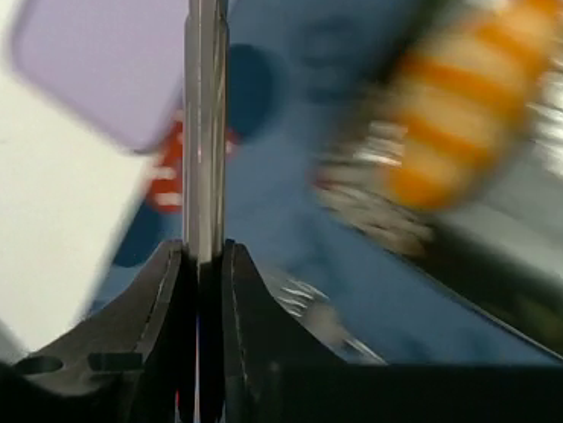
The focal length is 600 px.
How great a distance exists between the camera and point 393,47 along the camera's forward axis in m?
0.344

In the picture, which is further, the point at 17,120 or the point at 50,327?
the point at 17,120

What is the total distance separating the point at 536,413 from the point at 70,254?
0.488m

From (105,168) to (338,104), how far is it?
0.667ft

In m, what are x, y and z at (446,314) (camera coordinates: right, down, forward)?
(0.089, 0.056, 0.336)

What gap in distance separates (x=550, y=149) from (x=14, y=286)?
43.5cm

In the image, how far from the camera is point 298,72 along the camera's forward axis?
0.392m

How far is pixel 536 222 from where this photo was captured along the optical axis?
312 mm

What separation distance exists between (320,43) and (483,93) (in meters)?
0.127

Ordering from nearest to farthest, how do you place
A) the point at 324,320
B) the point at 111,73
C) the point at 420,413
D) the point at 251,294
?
the point at 420,413
the point at 251,294
the point at 324,320
the point at 111,73

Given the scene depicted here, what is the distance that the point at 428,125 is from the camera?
31.0 cm

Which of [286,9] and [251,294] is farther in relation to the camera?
[286,9]

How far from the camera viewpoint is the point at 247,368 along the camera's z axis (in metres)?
0.073

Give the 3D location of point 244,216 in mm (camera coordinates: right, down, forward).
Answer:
(-26, 3, 403)

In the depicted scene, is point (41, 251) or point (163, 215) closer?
point (163, 215)

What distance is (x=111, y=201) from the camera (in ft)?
1.526

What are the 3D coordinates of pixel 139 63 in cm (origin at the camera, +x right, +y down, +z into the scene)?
(-11.3, -11.7, 45.9)

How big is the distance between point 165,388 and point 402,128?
0.253 metres

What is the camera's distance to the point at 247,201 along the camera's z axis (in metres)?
0.404

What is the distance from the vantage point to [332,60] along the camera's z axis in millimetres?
382

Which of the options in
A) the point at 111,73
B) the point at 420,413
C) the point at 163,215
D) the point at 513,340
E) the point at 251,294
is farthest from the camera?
the point at 111,73

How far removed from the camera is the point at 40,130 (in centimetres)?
51.3
